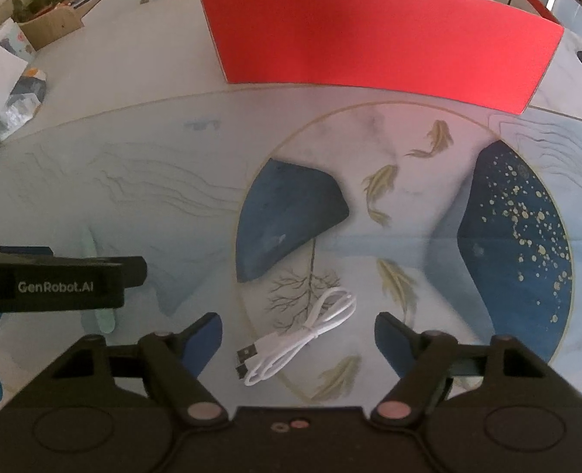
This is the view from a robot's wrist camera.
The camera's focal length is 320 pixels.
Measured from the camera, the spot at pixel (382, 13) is 17.4 cm away.
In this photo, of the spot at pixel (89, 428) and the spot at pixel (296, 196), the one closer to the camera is the spot at pixel (89, 428).
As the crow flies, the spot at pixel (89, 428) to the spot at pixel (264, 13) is 24.9 cm.
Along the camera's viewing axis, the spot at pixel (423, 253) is 19.3 cm out.
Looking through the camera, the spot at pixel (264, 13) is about 19.2 cm away.
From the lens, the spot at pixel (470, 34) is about 16.7 cm away.
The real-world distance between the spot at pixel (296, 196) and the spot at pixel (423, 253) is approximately 9.4 cm.
